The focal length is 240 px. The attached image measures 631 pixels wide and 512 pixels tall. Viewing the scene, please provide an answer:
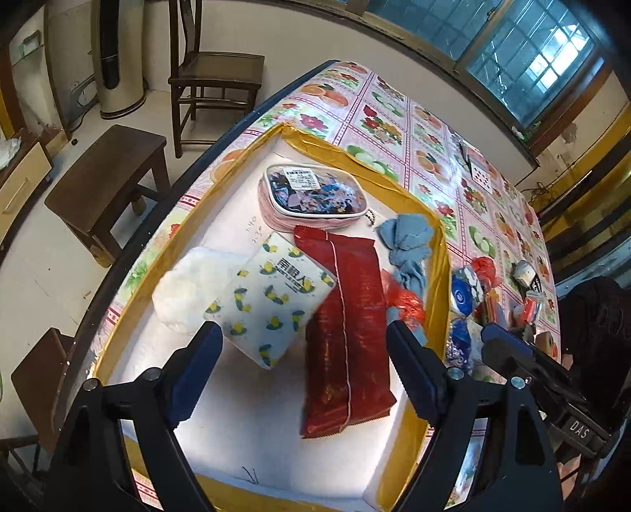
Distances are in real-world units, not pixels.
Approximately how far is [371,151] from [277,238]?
0.864ft

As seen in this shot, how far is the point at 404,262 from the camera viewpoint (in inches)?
9.45

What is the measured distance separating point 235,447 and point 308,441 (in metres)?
0.057

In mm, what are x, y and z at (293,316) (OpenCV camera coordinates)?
(-6, 36, 145)

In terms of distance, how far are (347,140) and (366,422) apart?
35.2 cm

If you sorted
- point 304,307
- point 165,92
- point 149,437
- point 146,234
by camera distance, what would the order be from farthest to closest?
1. point 165,92
2. point 146,234
3. point 304,307
4. point 149,437

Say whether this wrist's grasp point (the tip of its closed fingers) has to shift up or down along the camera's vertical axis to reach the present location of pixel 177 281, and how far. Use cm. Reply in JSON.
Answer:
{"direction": "up", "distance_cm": 2.0}

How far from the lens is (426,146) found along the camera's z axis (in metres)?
0.430

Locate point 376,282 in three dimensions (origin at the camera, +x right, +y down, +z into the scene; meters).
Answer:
(0.065, 0.021, 0.209)

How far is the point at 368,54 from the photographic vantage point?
89.6 centimetres

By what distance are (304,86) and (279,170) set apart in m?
0.272

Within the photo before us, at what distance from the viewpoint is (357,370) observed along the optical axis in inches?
6.53

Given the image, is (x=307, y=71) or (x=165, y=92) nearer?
(x=307, y=71)

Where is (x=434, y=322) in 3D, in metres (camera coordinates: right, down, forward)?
(0.128, 0.063, 0.208)

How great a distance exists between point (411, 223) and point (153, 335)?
0.253m

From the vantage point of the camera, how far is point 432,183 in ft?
1.205

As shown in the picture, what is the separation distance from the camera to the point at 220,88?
887 millimetres

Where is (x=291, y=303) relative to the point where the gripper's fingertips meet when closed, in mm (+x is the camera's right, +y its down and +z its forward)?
(-7, -7, 16)

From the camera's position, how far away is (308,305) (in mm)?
151

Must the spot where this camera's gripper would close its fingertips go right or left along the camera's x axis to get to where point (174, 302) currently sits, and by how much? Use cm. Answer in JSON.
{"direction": "left", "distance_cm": 8.2}

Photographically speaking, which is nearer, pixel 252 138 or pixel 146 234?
pixel 146 234

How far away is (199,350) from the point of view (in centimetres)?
8.7

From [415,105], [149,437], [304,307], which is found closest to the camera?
[149,437]

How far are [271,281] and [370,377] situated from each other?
0.354 feet

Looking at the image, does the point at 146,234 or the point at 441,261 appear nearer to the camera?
the point at 146,234

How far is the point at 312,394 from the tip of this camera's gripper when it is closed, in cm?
6.7

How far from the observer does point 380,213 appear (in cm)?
27.5
